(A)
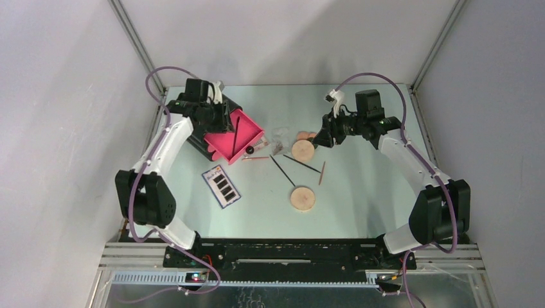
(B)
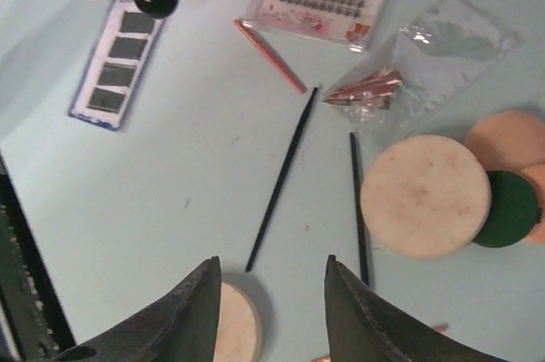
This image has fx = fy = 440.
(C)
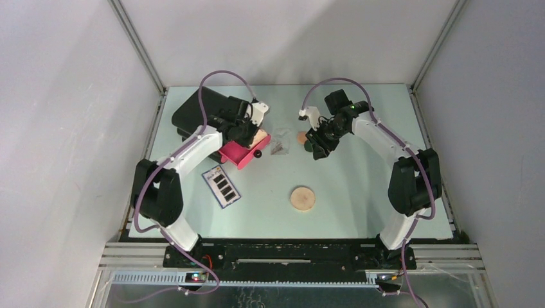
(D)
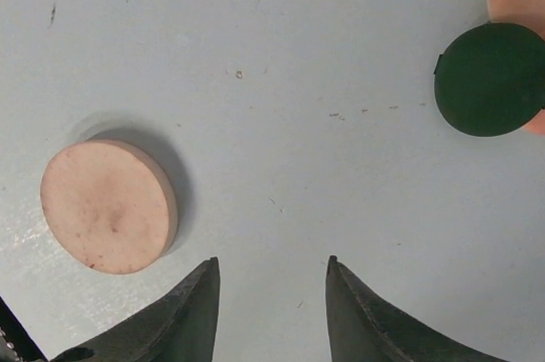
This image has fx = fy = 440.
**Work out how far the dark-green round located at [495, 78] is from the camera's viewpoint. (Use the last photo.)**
7.9 in

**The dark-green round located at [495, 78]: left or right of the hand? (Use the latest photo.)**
Right

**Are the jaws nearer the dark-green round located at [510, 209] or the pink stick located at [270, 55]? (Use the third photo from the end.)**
The dark-green round

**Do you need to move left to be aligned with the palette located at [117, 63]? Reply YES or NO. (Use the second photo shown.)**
YES

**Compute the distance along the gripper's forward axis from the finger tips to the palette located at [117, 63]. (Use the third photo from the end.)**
12.9 in

